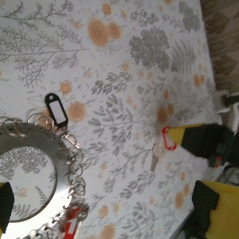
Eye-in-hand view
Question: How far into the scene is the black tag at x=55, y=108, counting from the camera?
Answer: 26 cm.

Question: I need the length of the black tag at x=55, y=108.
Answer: It measures roughly 5 cm.

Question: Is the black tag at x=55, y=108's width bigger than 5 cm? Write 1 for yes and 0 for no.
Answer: 0

